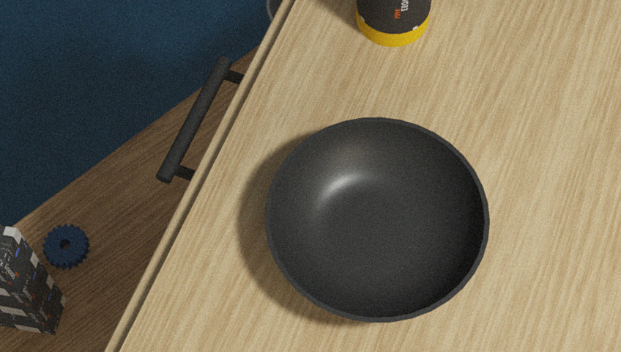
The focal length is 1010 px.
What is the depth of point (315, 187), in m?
0.606
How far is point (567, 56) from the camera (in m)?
0.657
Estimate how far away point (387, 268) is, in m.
0.589
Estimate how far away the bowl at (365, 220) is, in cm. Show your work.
Real span ≈ 12.8 cm
Opposite edges: (264, 220), (489, 220)
Apparent span = 489 − 264 = 225 px
Depth = focal length × real span / apparent span = 1010 × 12.8 / 225 = 57.5 cm
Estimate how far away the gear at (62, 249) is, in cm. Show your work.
Real span ≈ 4.3 cm
Opposite edges: (47, 258), (86, 235)
Apparent span = √((86 − 47)² + (258 − 235)²) = 45 px
Depth = focal length × real span / apparent span = 1010 × 4.3 / 45 = 96.5 cm
